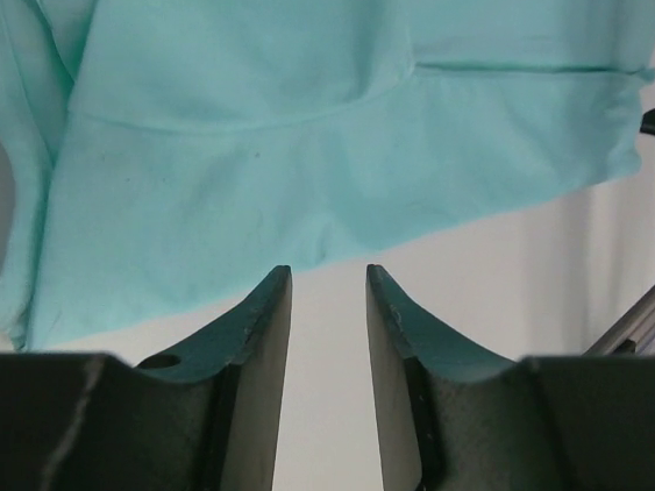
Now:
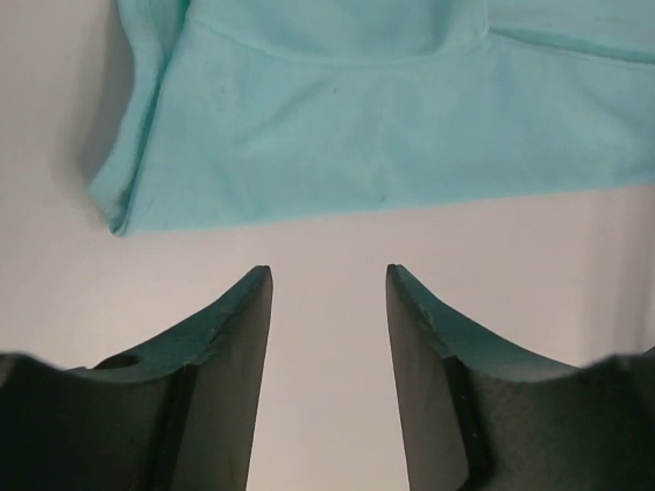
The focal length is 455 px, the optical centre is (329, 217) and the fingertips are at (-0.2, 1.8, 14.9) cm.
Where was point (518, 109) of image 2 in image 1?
[452, 139]
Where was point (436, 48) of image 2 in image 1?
[362, 92]
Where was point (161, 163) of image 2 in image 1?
[63, 273]
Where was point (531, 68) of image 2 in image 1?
[461, 96]
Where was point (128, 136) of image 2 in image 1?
[19, 251]
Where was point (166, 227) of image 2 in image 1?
[81, 336]
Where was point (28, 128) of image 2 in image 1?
out of view
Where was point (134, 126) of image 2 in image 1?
[24, 238]
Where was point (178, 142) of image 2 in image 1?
[82, 246]
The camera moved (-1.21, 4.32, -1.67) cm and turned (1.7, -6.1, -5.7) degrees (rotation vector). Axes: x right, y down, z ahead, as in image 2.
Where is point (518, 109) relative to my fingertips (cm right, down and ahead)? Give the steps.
In image 1: (452, 139)
Lens distortion: small
With the camera's turn undone = (452, 139) rotated by (-1.7, 6.1, 5.7) degrees = (512, 166)
Disparity in y = 166 - 109 = 57 px
Pixels from centre = 166 - 217 = -51 px
Depth = (focal length × move down - pixels from centre × move ahead) / disparity = (455 × 4.32 - (-51) × (-1.67)) / 57 = (1965.6 - 85.17) / 57 = 1880.43 / 57 = 33.0 cm
Right of the camera = (x - centre x) × depth / focal length = (518 - 329) × 33.0 / 455 = 13.7 cm
Down from the camera = (y - centre y) × depth / focal length = (109 - 217) × 33.0 / 455 = -7.8 cm
From the fingertips = (right, down, depth) - fingertips = (13.7, -7.8, 33.0) - (-0.2, 1.8, 14.9) = (13.9, -9.6, 18.1) cm
Between the fingers? no
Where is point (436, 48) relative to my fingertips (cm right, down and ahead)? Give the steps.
In image 1: (362, 92)
Lens distortion: small
With the camera's turn undone = (362, 92) rotated by (-1.7, 6.1, 5.7) degrees = (423, 111)
Disparity in y = 111 - 48 = 63 px
Pixels from centre = 111 - 217 = -106 px
Depth = (focal length × move down - pixels from centre × move ahead) / disparity = (455 × 4.32 - (-106) × (-1.67)) / 63 = (1965.6 - 177.02) / 63 = 1788.58 / 63 = 28.4 cm
Right of the camera = (x - centre x) × depth / focal length = (436 - 329) × 28.4 / 455 = 6.7 cm
Down from the camera = (y - centre y) × depth / focal length = (48 - 217) × 28.4 / 455 = -10.5 cm
From the fingertips = (right, down, depth) - fingertips = (6.7, -10.5, 28.4) - (-0.2, 1.8, 14.9) = (6.9, -12.3, 13.5) cm
Between the fingers? no
